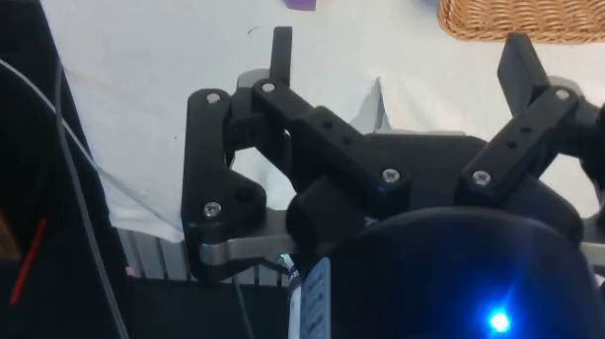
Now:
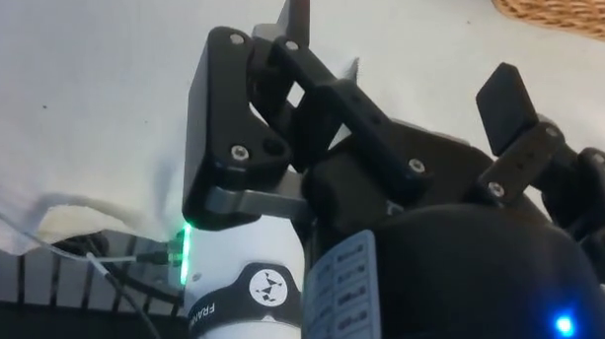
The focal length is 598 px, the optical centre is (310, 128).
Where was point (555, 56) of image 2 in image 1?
[545, 53]
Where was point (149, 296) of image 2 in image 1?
[279, 272]
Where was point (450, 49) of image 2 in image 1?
[451, 61]
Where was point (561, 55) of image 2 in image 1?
[550, 52]
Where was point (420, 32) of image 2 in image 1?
[422, 51]
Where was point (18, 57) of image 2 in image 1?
[152, 108]
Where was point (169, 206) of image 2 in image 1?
[271, 200]
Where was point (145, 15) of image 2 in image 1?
[223, 70]
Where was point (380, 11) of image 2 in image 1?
[385, 42]
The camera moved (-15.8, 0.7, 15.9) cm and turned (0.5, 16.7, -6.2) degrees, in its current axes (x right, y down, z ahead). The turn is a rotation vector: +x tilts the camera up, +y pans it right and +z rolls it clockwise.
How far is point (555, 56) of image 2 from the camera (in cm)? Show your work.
In image 1: (545, 53)
Lens distortion: small
Without the rotation = (545, 53) rotated by (-0.5, -16.7, 6.2) degrees = (366, 78)
Parallax in x = 366 − 555 = -189 px
Pixels from centre = 366 − 310 = 56 px
Depth = (focal length × move right − pixels from centre × move ahead) / parallax = (598 × (-15.8) − 56 × 15.9) / (-189) = (-9448.4 − 890.4) / (-189) = -10338.8 / (-189) = 54.7 cm
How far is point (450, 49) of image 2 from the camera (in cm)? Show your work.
In image 1: (451, 61)
Lens distortion: small
Without the rotation = (451, 61) rotated by (-0.5, -16.7, 6.2) degrees = (280, 74)
Parallax in x = 280 − 450 = -170 px
Pixels from centre = 280 − 310 = -30 px
Depth = (focal length × move right − pixels from centre × move ahead) / parallax = (598 × (-15.8) − (-30) × 15.9) / (-170) = (-9448.4 − (-477)) / (-170) = -8971.4 / (-170) = 52.8 cm
